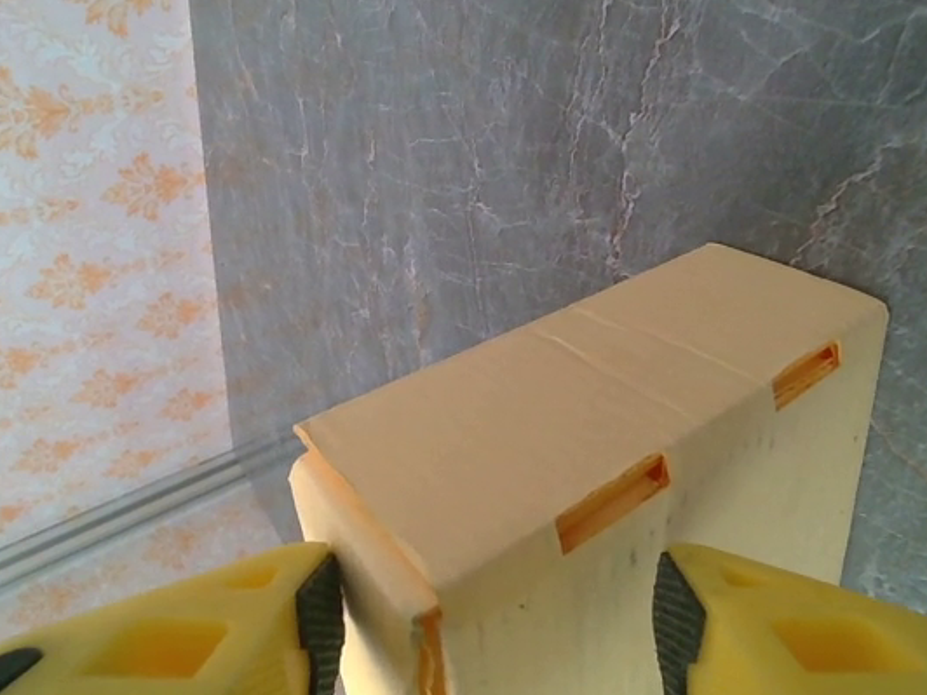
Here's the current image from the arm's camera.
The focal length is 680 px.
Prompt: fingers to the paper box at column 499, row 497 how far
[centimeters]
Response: 1.4

